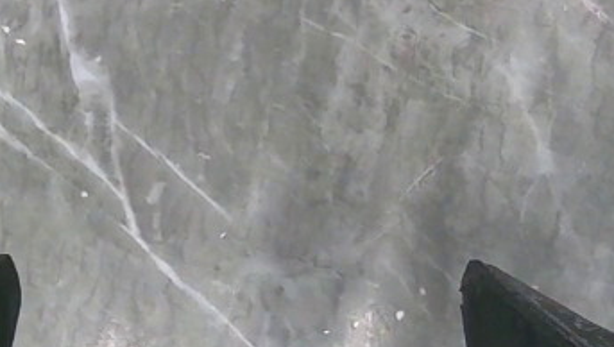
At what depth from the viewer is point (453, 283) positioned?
0.260 meters

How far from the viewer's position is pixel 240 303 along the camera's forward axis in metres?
0.276

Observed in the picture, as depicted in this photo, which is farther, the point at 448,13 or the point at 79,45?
the point at 79,45

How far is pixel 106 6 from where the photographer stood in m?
0.295

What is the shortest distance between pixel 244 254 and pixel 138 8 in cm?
10.2

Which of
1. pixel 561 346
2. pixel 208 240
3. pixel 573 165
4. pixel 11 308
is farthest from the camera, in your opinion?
pixel 208 240

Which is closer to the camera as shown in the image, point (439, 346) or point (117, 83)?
point (439, 346)

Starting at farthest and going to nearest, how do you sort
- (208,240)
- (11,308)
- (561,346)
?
(208,240) > (11,308) > (561,346)

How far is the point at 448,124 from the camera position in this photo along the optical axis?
264 mm

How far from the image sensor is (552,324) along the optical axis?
0.108 m

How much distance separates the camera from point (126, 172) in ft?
0.947

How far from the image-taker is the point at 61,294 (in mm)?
291

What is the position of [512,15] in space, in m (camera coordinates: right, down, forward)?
(0.068, -0.053, 0.262)

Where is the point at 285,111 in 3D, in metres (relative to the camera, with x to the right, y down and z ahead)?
(-0.008, -0.022, 0.277)

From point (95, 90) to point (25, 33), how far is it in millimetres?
40

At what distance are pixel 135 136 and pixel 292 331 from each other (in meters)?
0.093

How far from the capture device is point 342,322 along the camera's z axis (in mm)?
267

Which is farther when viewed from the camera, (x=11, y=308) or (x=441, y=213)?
(x=441, y=213)

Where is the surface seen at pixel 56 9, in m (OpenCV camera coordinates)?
(-0.099, -0.064, 0.300)

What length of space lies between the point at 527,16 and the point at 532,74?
0.063 feet

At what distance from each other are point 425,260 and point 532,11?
90 millimetres

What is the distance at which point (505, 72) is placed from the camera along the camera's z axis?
261 millimetres

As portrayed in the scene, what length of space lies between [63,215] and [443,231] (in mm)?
143
